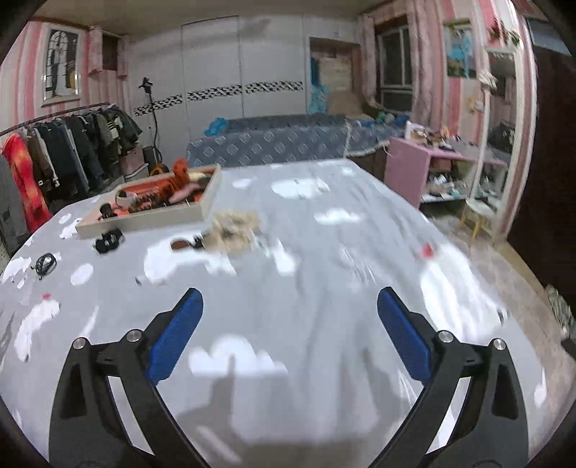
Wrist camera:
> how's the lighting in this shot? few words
bright, with glare on the tabletop
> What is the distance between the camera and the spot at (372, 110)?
286.8 cm.
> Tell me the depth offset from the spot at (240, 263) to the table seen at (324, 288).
-4.4 cm.
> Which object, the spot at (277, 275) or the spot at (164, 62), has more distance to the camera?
The spot at (164, 62).
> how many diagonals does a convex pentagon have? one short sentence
A convex pentagon has five diagonals.
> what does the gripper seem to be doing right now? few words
open and empty, approaching a table
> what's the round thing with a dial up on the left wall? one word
clock
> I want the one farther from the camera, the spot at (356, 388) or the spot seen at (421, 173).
The spot seen at (421, 173).
